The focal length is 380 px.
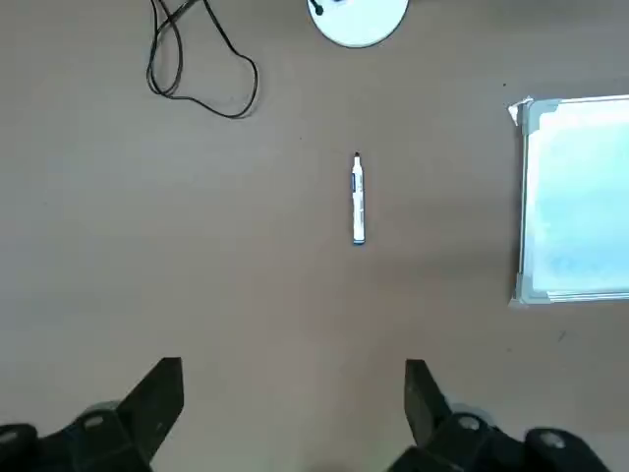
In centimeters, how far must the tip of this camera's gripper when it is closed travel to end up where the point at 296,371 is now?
49.3

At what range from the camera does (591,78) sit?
52.5 centimetres

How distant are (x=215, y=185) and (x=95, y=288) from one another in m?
0.265

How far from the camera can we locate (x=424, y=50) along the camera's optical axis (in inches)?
20.92

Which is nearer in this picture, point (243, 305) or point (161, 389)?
point (161, 389)

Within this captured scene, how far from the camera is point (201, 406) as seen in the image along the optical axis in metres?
0.642

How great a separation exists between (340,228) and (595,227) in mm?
371

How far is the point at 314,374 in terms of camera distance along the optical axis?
621 millimetres

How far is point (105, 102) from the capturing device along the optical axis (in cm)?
56.6

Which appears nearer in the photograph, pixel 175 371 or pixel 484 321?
pixel 175 371

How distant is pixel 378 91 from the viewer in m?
0.545

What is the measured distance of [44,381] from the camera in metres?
0.650

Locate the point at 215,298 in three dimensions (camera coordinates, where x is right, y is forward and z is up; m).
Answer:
(-0.161, 0.609, -0.091)

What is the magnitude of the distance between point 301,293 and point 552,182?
1.322 ft

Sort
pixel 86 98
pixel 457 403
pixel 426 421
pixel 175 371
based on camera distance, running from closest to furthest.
pixel 426 421 < pixel 175 371 < pixel 86 98 < pixel 457 403

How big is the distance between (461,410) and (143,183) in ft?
2.042

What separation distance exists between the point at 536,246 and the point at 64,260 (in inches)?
28.88

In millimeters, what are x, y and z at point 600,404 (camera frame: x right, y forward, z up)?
(455, 606, -261)

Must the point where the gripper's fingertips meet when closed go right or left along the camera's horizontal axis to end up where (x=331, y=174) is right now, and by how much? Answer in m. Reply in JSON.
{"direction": "right", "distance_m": 0.031}

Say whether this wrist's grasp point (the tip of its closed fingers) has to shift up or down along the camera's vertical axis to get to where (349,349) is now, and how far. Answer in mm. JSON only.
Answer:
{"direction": "down", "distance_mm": 123}

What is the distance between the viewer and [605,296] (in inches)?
22.34

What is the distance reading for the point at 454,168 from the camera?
21.90 inches

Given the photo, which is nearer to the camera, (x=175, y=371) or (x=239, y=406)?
(x=175, y=371)

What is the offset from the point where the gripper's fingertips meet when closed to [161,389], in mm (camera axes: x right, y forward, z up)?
(-41, -34, 3)

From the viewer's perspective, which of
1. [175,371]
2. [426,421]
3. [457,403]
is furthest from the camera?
[457,403]

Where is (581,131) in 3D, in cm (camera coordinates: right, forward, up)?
(37.0, 52.7, 15.4)

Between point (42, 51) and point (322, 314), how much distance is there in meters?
0.574
